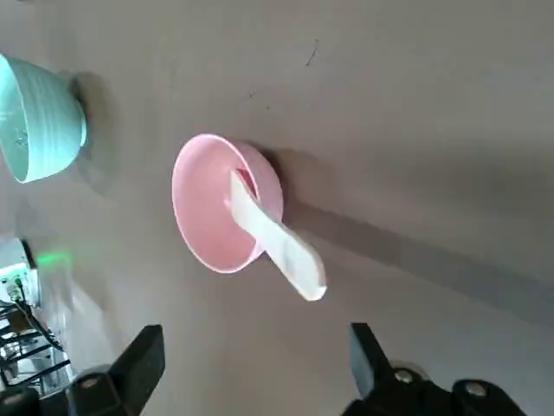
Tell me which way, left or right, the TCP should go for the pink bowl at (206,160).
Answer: Left
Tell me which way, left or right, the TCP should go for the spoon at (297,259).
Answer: Right
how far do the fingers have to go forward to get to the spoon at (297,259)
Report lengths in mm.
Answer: 23mm
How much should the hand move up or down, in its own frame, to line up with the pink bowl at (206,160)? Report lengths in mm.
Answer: Up by 81mm
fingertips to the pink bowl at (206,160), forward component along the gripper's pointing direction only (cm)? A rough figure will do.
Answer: 17cm
